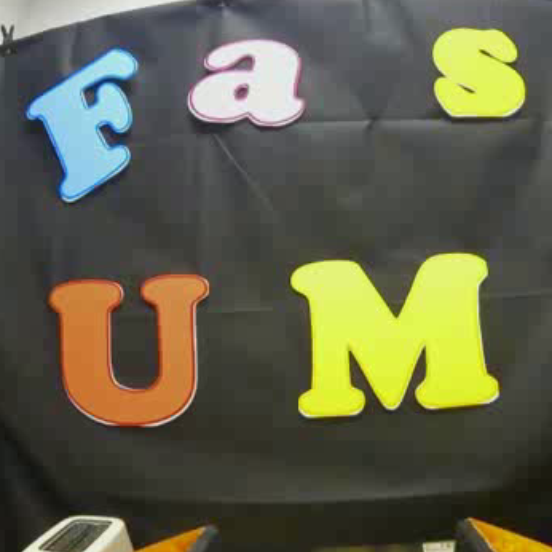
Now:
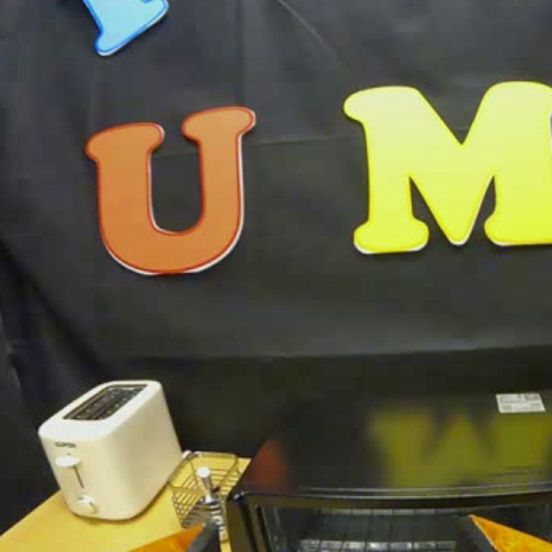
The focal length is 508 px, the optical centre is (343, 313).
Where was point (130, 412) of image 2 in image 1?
[99, 548]
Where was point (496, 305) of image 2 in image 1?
[426, 459]
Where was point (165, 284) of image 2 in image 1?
[124, 434]
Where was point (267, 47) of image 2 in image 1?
[221, 211]
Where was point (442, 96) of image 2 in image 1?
[380, 270]
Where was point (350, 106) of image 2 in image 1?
[296, 279]
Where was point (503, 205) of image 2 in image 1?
[432, 372]
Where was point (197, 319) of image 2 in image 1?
[154, 467]
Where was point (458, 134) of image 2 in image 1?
[393, 308]
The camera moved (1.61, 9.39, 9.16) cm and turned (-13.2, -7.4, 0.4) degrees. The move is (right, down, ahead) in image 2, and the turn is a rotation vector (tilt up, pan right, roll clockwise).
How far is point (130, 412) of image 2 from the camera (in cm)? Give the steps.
In image 1: (99, 548)
Lens distortion: too large to triangulate
Estimated depth ≈ 60.1 cm
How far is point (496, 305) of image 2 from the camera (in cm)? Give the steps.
In image 1: (426, 459)
Lens distortion: too large to triangulate
Estimated depth ≈ 69.6 cm
